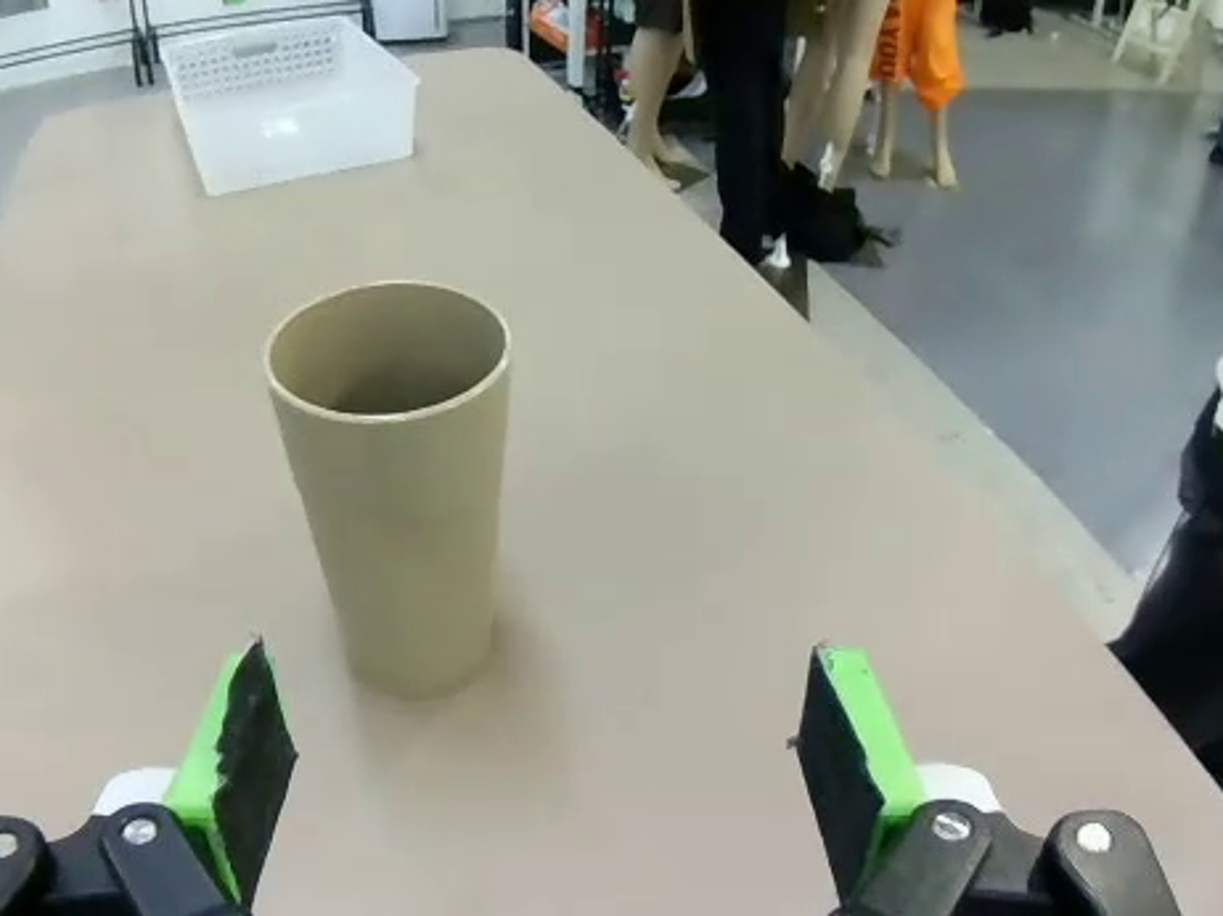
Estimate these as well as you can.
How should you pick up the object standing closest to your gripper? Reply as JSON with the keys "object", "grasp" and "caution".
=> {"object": "beige cup", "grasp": "Centre the open jaws around the cup's sides, then close them gently.", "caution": "Keep it upright and avoid knocking it over with the left jaw while approaching."}
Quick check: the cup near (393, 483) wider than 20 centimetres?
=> No
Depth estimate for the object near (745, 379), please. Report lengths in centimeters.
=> 57.6 centimetres
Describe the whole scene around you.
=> You are over a long tan table, with your two green and black gripper jaws open at the bottom of the view and a tall beige cup just ahead. A white plastic basket with a perforated side sits toward the far end of the table. Beyond the table's right edge is a grey floor, with mannequin legs, some orange clothing and dark items in the background.
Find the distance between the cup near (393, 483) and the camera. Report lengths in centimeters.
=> 30.8 centimetres
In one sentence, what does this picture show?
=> A beige tumbler stands on a tan table in front of your open gripper, with a white plastic basket farther back and mannequin legs in the background.
